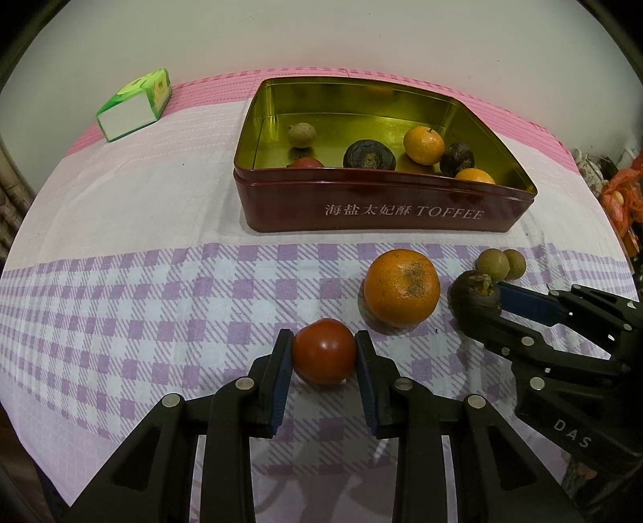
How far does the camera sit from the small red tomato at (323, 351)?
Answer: 10.1 centimeters
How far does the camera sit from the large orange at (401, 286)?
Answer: 11.3 centimeters
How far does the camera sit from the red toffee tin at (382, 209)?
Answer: 14.8 centimeters
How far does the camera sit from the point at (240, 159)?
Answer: 12.9 centimeters
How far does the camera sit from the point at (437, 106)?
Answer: 22.9 centimeters
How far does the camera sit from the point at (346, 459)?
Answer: 9.9 centimeters
